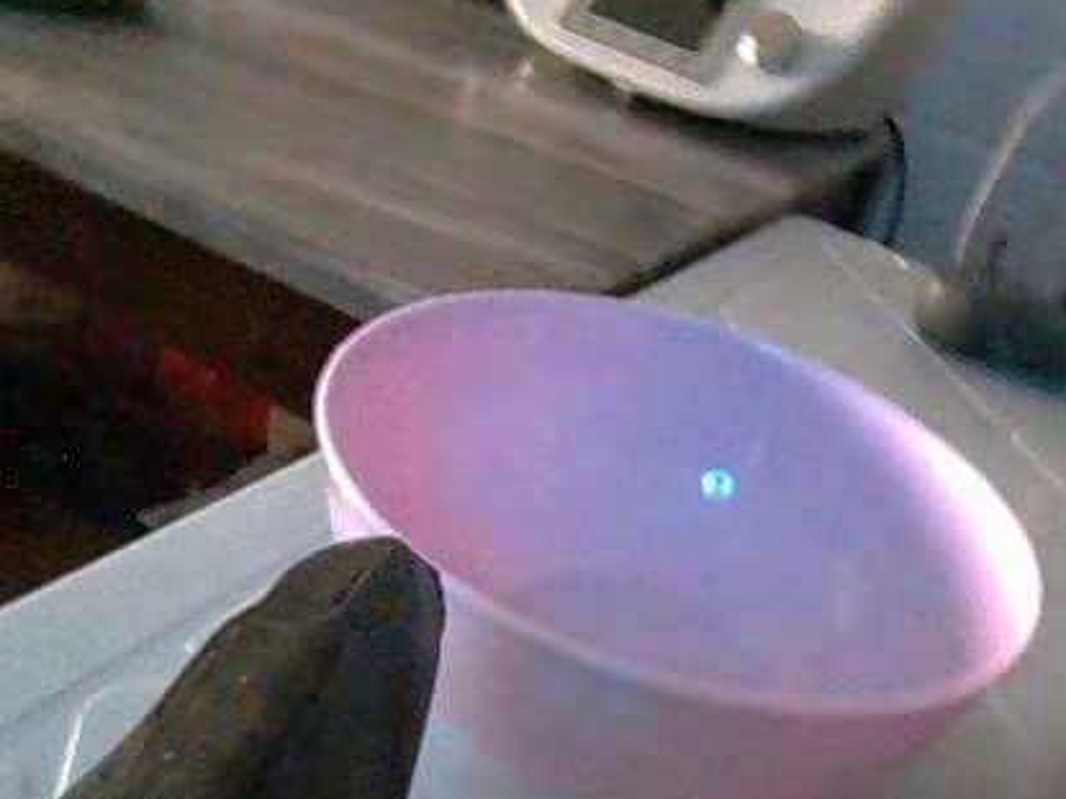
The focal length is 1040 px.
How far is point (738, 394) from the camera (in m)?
0.253
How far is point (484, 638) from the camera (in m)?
0.144
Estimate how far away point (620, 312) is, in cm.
24.4
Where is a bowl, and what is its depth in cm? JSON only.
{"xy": [735, 587], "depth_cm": 25.5}
